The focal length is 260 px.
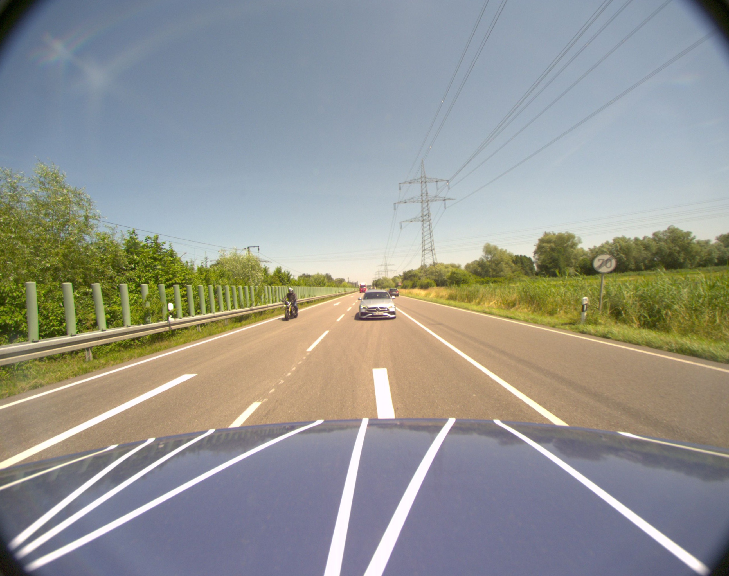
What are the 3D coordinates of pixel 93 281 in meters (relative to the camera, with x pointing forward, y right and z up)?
(9.14, -9.74, 0.35)

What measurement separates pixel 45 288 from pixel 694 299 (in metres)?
18.0

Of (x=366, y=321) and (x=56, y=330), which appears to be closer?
(x=56, y=330)

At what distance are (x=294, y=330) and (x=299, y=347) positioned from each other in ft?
10.7

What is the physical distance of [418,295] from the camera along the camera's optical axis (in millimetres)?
39071

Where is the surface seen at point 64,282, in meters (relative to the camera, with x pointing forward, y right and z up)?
(8.68, -10.21, 0.30)

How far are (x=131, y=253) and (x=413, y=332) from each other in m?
11.6

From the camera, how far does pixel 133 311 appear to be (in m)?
8.57

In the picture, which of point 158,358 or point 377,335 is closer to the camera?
point 158,358

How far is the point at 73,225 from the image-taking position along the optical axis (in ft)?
26.5

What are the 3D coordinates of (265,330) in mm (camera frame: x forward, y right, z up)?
(11065, -4342, -1717)

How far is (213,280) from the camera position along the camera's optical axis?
14.7 meters

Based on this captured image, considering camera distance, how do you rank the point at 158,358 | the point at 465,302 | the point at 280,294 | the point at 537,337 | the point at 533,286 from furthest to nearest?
the point at 465,302 → the point at 280,294 → the point at 533,286 → the point at 537,337 → the point at 158,358

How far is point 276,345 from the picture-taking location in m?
7.91

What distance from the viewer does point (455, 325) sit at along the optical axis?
35.1ft

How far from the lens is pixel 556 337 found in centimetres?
768

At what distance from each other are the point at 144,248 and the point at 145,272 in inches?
56.9

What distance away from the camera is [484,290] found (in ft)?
68.2

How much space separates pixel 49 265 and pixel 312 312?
12959 mm

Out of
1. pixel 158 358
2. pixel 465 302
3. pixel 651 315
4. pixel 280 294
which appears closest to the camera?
pixel 158 358

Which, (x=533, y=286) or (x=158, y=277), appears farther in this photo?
(x=533, y=286)

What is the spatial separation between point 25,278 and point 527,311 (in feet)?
63.3

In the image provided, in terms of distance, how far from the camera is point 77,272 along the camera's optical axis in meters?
8.48
